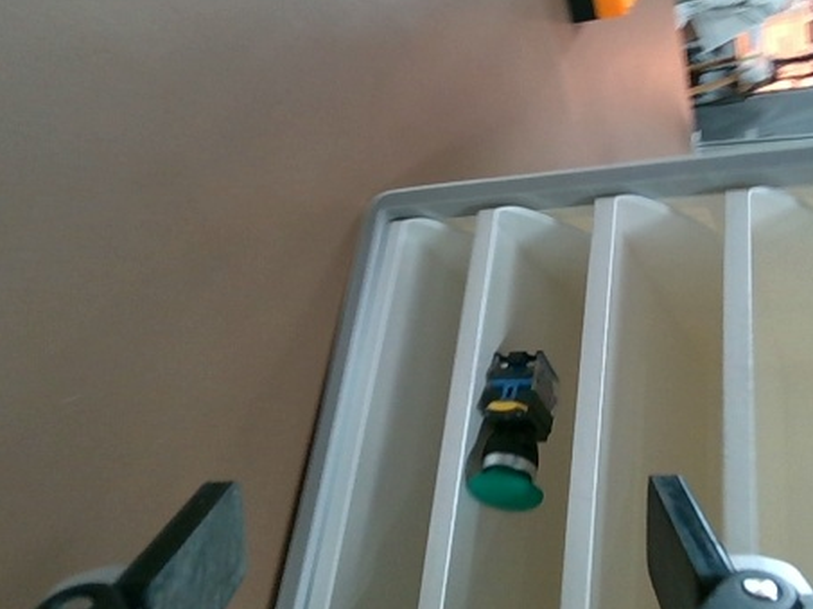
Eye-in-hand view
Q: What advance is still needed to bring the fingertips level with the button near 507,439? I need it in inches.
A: 7 inches
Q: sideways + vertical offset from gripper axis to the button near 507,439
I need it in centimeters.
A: right 2 centimeters; down 6 centimeters
